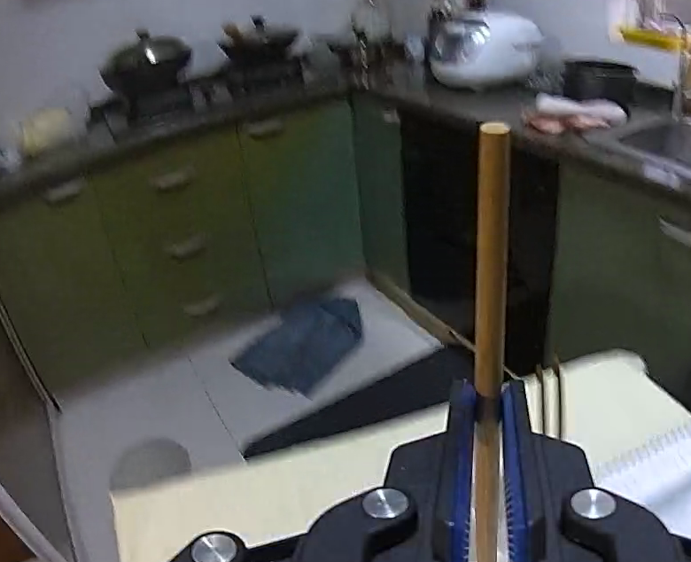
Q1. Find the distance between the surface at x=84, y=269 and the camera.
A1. About 1.56m.

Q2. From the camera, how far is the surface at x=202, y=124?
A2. About 1.55m.

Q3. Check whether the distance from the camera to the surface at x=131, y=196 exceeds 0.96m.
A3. Yes.

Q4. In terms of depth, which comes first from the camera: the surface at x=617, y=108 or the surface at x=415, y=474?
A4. The surface at x=415, y=474.

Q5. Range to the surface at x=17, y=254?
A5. About 1.43m.

